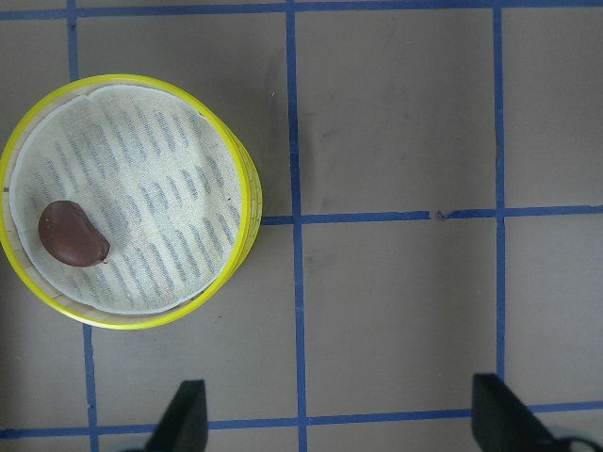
(1) Depth-wise, which is further back, the surface at 138,150 or the surface at 490,161?
Solution: surface at 490,161
(2) what is distance of the surface at 485,292 to the camera
In cm, please.
Solution: 51.3
(3) between the surface at 130,306 and the surface at 457,372 which is further from camera
Solution: surface at 457,372
(4) Please report the distance between the lens and the surface at 117,268. In cm, please.
Solution: 41.2
(5) the depth at the surface at 145,399, in cm?
Solution: 50.5
(6) Can you estimate how far the surface at 138,150 is from the surface at 485,292, in cm?
Solution: 41.2
